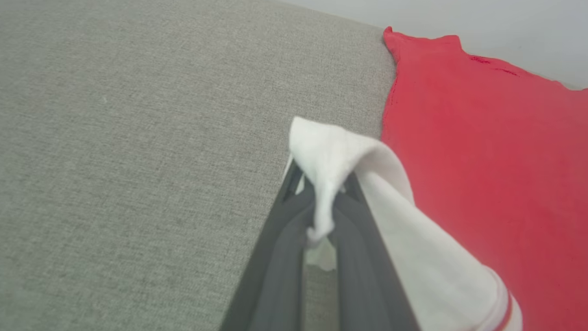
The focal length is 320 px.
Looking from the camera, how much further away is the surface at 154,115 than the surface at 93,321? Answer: 69 millimeters
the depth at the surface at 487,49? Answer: 545 millimeters
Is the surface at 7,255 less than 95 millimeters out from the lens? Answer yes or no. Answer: No
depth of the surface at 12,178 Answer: 184 millimeters
